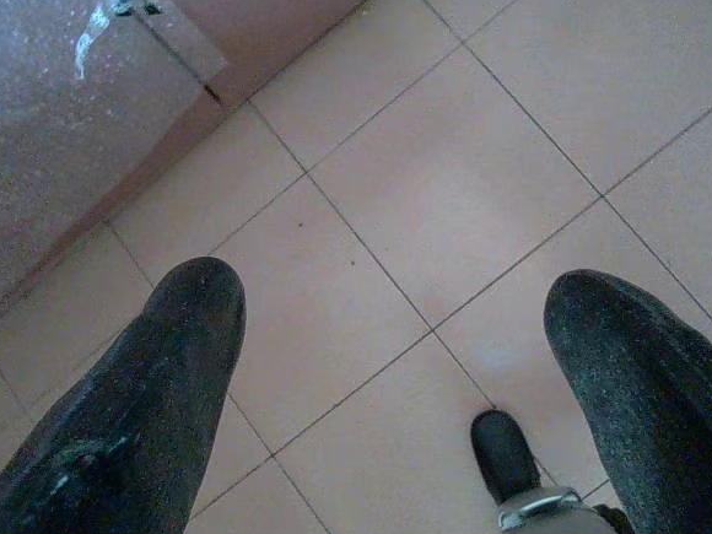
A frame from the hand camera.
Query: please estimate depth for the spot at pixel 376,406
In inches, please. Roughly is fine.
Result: About 28 in.
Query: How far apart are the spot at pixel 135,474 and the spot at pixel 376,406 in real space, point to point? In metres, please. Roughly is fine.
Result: About 0.67 m.
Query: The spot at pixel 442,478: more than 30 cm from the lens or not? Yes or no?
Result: Yes.
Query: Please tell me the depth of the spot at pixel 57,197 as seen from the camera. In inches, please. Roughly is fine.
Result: About 25 in.
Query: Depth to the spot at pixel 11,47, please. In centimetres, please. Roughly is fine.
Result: About 44 cm.
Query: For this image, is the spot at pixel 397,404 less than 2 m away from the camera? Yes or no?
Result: Yes.
